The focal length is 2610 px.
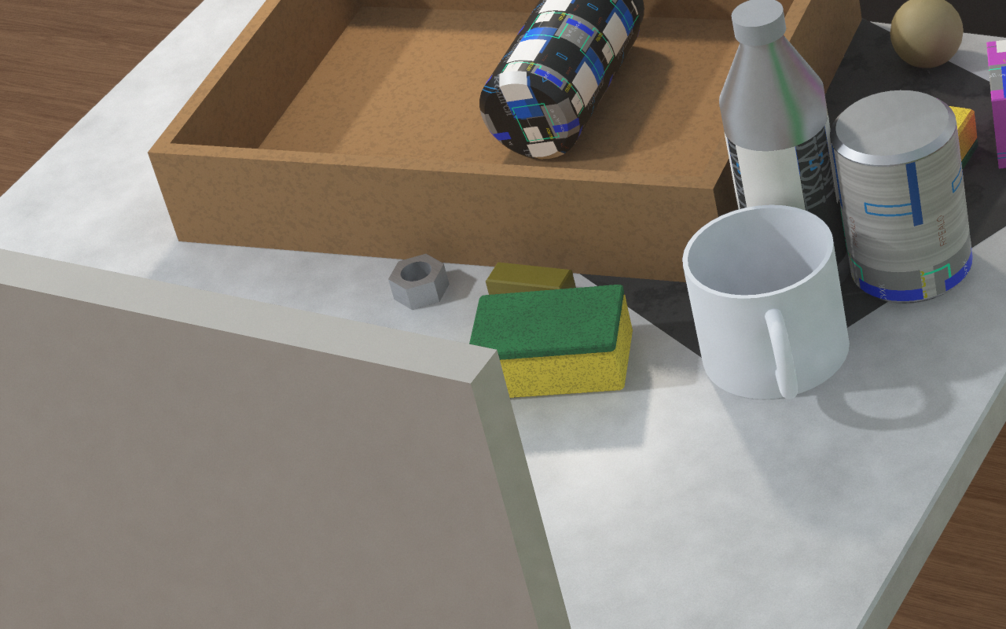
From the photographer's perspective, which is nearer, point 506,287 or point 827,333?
point 827,333

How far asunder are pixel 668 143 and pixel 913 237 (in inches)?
10.25

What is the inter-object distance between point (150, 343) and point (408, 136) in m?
0.79

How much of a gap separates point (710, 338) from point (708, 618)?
19.4cm

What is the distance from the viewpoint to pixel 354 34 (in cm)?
194.5

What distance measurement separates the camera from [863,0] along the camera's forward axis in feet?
7.36

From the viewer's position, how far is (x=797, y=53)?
4.996 feet

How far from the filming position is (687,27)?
6.098 ft

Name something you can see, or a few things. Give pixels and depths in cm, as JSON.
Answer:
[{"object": "ball", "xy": [927, 32], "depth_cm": 172.9}, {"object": "bottle", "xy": [779, 124], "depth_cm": 151.6}]

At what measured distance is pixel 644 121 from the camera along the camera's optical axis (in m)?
1.78

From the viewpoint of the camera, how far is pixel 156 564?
115.8 centimetres

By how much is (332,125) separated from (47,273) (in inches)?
31.00

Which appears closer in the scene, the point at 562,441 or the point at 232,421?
the point at 232,421

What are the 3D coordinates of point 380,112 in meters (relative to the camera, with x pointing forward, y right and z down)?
(1.853, -0.087, -0.143)

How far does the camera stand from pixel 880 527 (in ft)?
4.68

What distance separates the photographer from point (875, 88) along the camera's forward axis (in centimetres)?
175.6

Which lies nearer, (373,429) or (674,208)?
(373,429)

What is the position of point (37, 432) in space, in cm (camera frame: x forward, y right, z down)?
(113.8, -20.3, 5.1)
